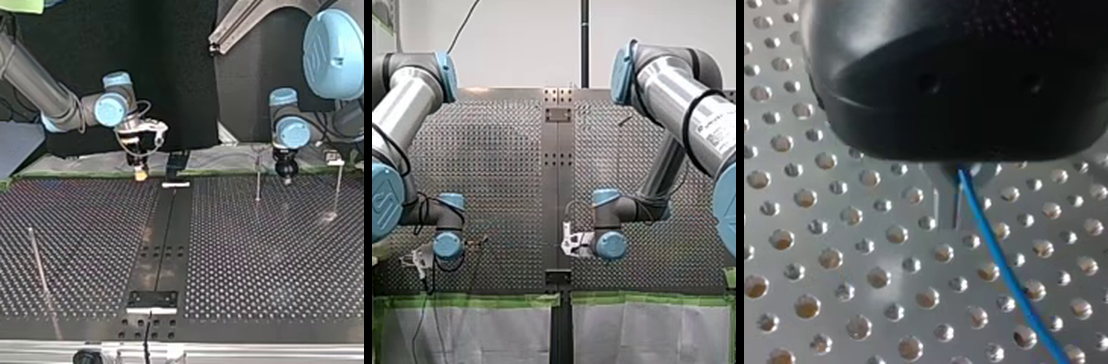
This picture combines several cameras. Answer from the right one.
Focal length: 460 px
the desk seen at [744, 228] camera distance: 17.7 centimetres
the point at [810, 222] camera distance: 18.3 centimetres
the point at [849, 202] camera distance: 19.1 centimetres
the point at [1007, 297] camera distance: 18.4 centimetres
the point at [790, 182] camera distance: 19.0 centimetres
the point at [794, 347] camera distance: 15.9 centimetres
